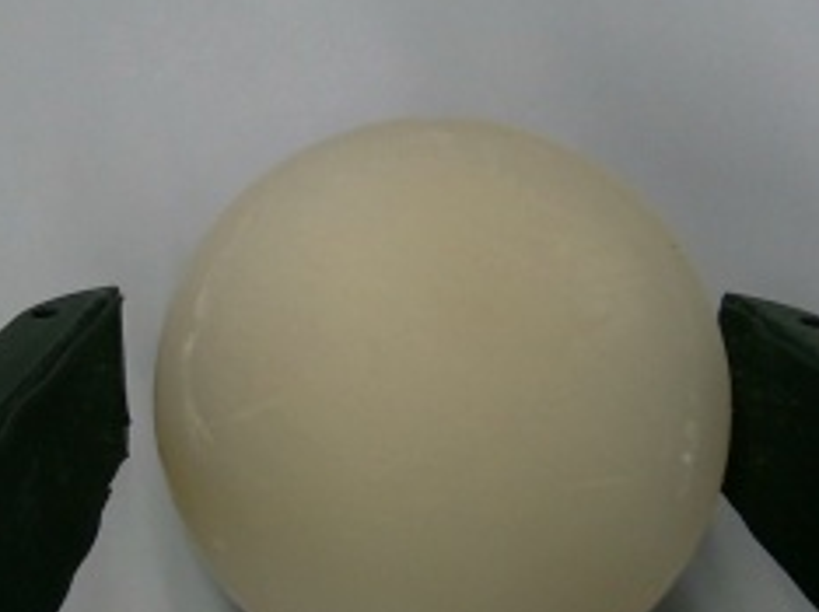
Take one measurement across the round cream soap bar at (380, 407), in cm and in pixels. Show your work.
True span ~ 6.0 cm
Edges: (159, 407), (726, 407)
Span in pixels = 726 - 159 = 567 px
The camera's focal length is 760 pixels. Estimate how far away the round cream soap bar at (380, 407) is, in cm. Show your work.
Depth = focal length * true span / span in pixels = 760 * 6.0 / 567 = 8.0 cm
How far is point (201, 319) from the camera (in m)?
0.088
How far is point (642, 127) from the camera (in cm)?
12.2
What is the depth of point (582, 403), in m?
0.080
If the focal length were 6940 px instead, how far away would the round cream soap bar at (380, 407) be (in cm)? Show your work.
Depth = focal length * true span / span in pixels = 6940 * 6.0 / 567 = 73.4 cm
